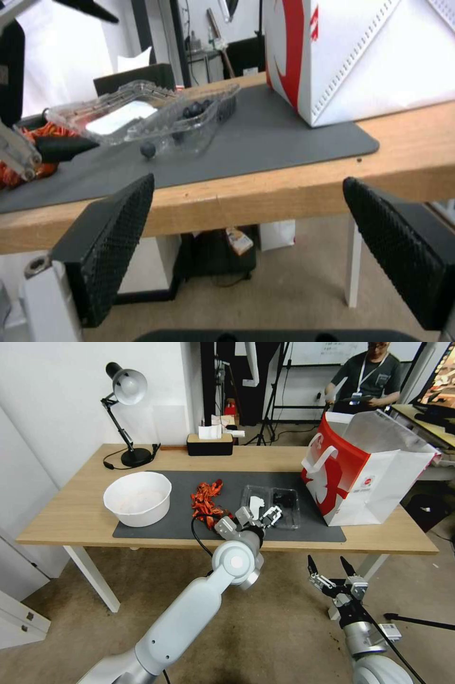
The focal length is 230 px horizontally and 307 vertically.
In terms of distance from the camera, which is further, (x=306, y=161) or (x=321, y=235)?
(x=321, y=235)

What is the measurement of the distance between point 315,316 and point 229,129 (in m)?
0.81

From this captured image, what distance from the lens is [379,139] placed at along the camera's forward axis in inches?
7.98

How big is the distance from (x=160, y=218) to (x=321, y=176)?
12.9 centimetres

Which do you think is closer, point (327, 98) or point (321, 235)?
point (327, 98)

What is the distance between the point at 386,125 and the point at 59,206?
32.2 centimetres

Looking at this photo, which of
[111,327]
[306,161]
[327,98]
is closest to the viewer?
[306,161]

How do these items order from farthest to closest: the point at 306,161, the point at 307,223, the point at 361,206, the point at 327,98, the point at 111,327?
the point at 307,223
the point at 111,327
the point at 327,98
the point at 306,161
the point at 361,206

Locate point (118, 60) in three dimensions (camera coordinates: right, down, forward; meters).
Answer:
(-0.378, -0.283, 0.774)

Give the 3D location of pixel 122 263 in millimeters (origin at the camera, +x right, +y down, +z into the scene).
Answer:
(-42, 27, 89)

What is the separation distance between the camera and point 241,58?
2.67 meters

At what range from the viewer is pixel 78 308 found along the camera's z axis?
0.07m

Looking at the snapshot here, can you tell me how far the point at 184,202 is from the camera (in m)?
0.18

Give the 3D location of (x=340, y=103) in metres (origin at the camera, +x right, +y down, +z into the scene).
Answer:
(0.120, -0.054, 0.243)

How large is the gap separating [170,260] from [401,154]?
115.0 centimetres

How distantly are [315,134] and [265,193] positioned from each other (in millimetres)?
100

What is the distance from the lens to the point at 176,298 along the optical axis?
109.0 centimetres

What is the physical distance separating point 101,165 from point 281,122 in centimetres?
23.0

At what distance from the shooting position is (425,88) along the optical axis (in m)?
0.23

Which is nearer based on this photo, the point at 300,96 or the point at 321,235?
the point at 300,96

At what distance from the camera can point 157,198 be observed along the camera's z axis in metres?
0.19

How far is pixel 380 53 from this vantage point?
0.744ft

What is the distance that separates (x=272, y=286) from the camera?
1.03 metres
